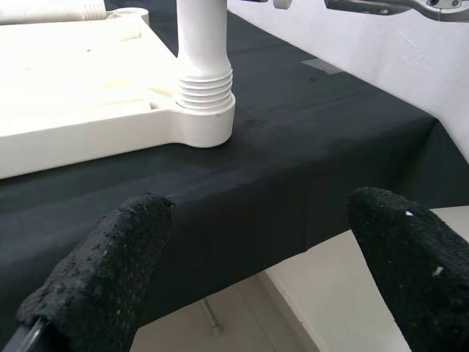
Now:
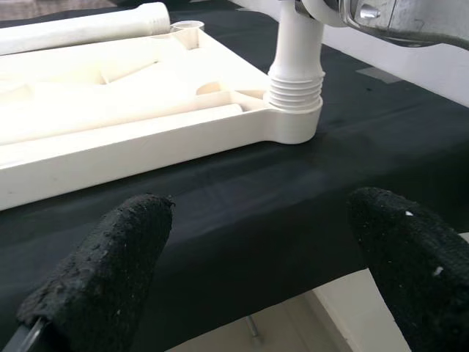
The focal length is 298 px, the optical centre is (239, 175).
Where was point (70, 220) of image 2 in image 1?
out of view
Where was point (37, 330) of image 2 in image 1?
on the gripper
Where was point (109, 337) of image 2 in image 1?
on the gripper
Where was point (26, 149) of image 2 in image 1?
out of view
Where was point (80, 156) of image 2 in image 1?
out of view
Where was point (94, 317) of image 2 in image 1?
on the gripper
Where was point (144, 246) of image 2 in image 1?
on the gripper
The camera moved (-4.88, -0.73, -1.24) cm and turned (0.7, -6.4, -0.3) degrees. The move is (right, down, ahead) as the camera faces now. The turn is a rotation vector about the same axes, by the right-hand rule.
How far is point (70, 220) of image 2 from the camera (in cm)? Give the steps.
In image 1: out of view, so can't triangulate
Depth by eye ≈ 20.8 cm
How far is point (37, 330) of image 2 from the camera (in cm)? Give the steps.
In image 1: it moves with the camera, so can't triangulate
Depth by eye ≈ 5.0 cm
